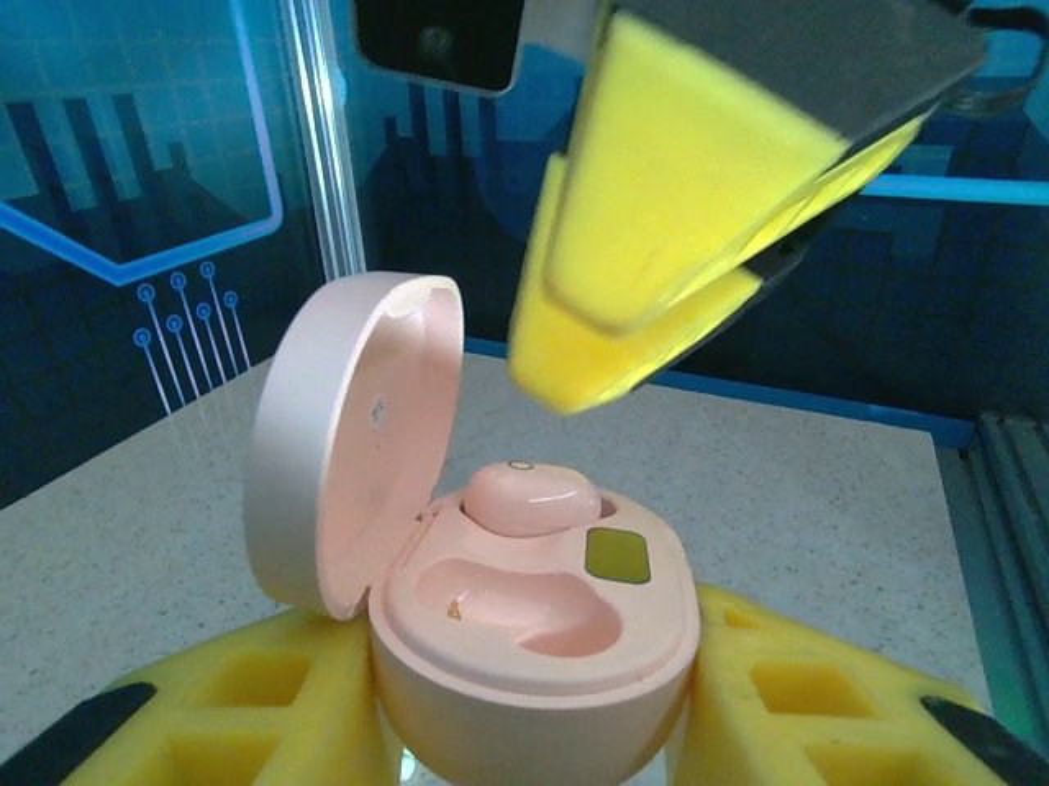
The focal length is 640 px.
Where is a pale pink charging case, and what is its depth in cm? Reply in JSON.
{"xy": [530, 664], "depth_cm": 6.1}
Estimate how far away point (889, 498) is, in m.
0.501
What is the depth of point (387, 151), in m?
0.747
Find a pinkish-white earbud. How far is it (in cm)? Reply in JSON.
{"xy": [515, 498], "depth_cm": 9.1}
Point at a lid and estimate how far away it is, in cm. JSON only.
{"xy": [354, 416], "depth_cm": 7.3}
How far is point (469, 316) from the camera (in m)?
0.806
